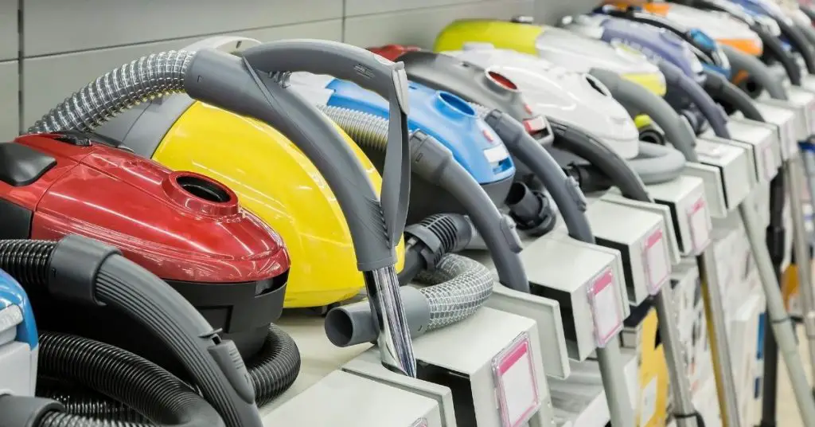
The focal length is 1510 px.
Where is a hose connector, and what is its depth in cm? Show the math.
Location: (439, 237)
Edge pixels: (411, 247), (472, 226)
Size in pixels = √((472 − 411)² + (247 − 226)²) = 65 px
Actual size ≈ 7.8 cm
Depth = focal length × actual size / size in pixels = 1510 × 7.8 / 65 = 181.2 cm
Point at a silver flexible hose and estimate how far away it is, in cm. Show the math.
Location: (117, 92)
Edge pixels: (29, 132), (194, 56)
Size in pixels = √((194 − 29)² + (132 − 56)²) = 182 px
Actual size ≈ 19.3 cm
Depth = focal length × actual size / size in pixels = 1510 × 19.3 / 182 = 160.1 cm
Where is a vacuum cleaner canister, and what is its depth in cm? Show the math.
Location: (258, 185)
Edge pixels: (150, 101), (399, 268)
Size in pixels = √((399 − 150)² + (268 − 101)²) = 300 px
Actual size ≈ 33.0 cm
Depth = focal length × actual size / size in pixels = 1510 × 33.0 / 300 = 166.1 cm
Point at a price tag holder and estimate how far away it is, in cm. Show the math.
Location: (605, 307)
Edge pixels: (603, 272), (605, 346)
Size in pixels = √((605 − 603)² + (346 − 272)²) = 74 px
Actual size ≈ 9.6 cm
Depth = focal length × actual size / size in pixels = 1510 × 9.6 / 74 = 195.9 cm
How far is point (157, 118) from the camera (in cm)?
169.0
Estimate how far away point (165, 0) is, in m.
2.062
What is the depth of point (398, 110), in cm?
144.0
